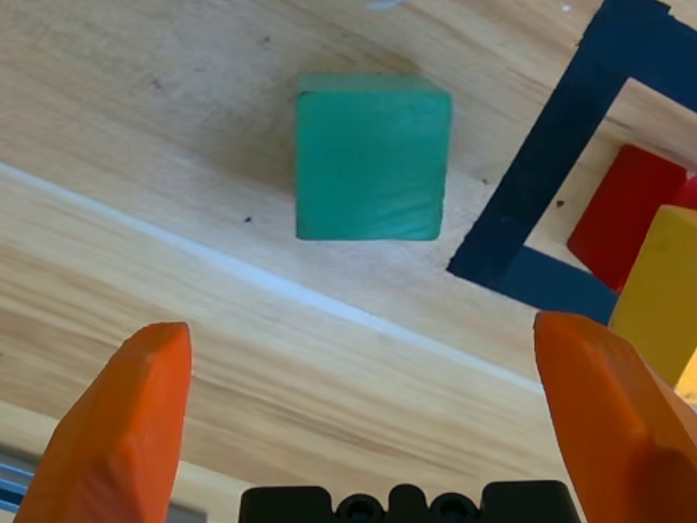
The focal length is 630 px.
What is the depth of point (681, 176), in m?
0.175
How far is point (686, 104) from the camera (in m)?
0.202
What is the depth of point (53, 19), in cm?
18.3
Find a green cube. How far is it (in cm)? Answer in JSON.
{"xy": [370, 133], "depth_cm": 16.2}
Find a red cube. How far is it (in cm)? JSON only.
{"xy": [640, 182], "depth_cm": 19.2}
